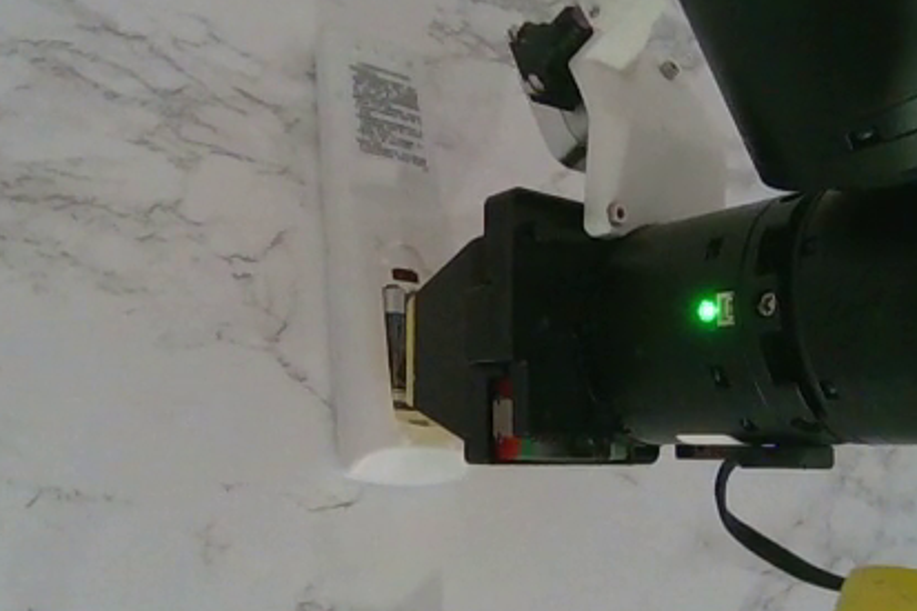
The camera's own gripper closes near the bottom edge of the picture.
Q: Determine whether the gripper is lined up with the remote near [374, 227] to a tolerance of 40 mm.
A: no
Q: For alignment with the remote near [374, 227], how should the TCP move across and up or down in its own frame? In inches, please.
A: 0.4 in left; 2.0 in down
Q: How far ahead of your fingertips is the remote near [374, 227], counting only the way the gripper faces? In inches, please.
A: 9.0 in
